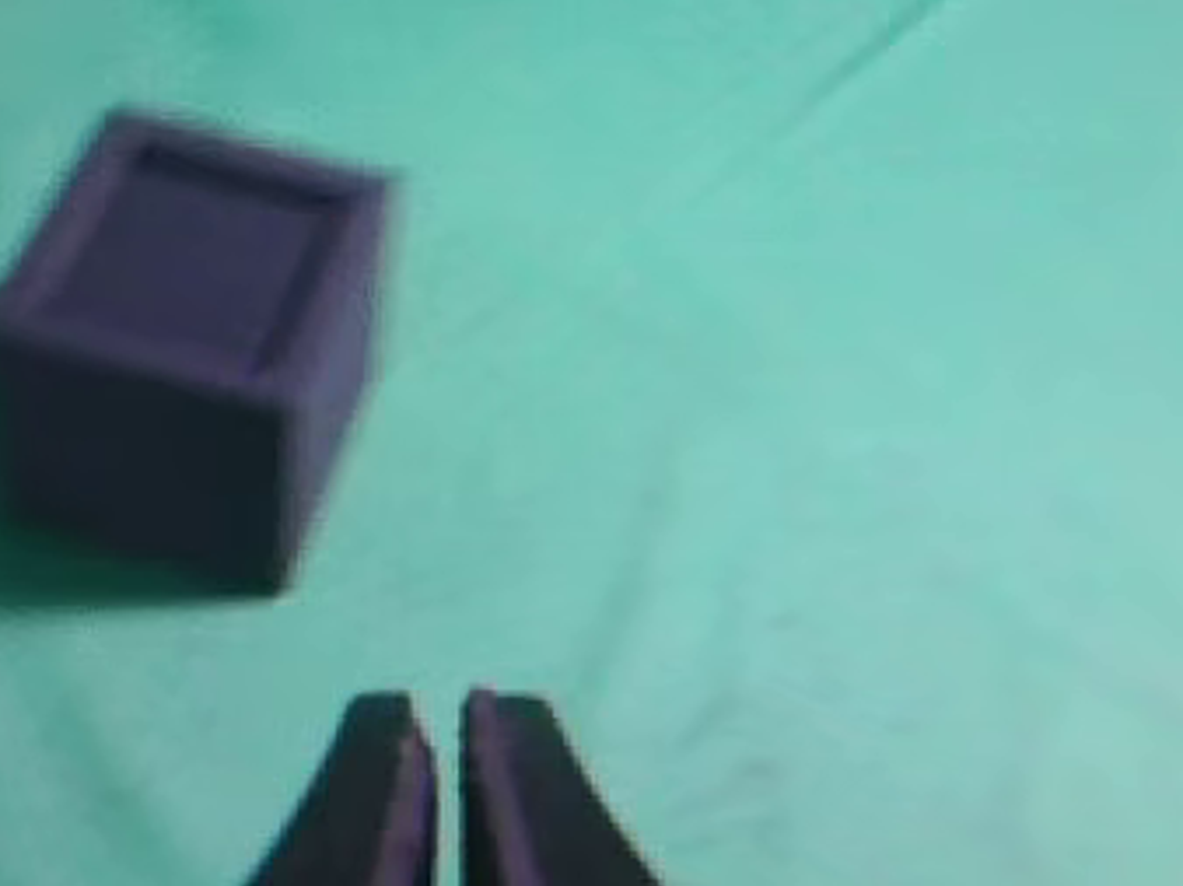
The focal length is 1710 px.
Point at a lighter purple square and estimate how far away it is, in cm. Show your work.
Pixel: (225, 253)
Opposite edges: (103, 548), (248, 142)
Size in pixels = sqrt((248 - 103)^2 + (548 - 142)^2) = 431 px
Real size ≈ 11.1 cm
Depth = focal length * real size / size in pixels = 1710 * 11.1 / 431 = 44.0 cm
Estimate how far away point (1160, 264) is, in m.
0.55
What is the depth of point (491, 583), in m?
0.46
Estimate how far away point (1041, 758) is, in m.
0.43
